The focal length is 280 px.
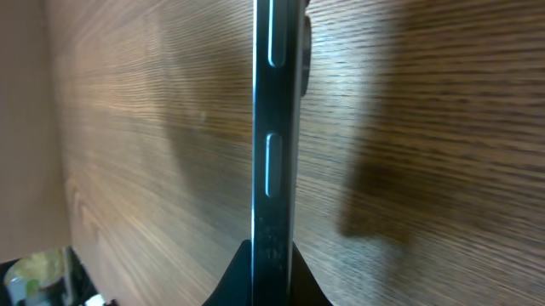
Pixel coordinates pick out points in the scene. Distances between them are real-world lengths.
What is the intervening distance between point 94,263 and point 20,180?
329 millimetres

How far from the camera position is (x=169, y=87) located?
0.243 meters

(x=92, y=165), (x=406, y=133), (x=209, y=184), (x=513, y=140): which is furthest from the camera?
(x=92, y=165)

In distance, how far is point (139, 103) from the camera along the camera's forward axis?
0.973 ft

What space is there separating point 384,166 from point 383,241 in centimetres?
3.4

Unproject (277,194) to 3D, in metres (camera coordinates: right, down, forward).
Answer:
(0.002, 0.010, 0.063)

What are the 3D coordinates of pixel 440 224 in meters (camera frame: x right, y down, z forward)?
(0.065, 0.028, 0.105)

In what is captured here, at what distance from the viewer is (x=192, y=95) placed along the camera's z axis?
219mm

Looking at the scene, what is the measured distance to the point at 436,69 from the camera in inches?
3.90

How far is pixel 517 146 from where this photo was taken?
0.283 ft

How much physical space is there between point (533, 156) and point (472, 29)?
0.148ft

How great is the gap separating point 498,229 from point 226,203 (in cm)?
15.6

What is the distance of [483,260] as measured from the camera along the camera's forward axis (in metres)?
0.097

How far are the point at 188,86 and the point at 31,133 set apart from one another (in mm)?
724

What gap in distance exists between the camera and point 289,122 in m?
0.061

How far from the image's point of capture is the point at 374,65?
0.115 metres

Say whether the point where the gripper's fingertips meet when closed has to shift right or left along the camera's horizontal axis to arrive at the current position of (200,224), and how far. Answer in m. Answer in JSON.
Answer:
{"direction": "left", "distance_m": 0.059}

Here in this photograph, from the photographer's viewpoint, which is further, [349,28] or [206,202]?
[206,202]

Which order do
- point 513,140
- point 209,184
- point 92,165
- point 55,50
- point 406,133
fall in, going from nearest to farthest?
1. point 513,140
2. point 406,133
3. point 209,184
4. point 92,165
5. point 55,50

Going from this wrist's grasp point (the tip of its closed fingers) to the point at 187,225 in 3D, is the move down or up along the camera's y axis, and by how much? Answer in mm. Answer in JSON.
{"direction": "down", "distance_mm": 33}

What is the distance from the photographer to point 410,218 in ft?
0.368

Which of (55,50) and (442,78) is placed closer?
(442,78)

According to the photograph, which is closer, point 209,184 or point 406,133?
point 406,133

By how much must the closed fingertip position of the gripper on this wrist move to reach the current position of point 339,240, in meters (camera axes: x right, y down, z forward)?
(0.035, 0.010, 0.043)

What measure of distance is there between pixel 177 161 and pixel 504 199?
22.7cm

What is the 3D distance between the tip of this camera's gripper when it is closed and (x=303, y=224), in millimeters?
62

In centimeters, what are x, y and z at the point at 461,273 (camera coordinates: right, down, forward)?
(7.1, 4.5, 10.2)
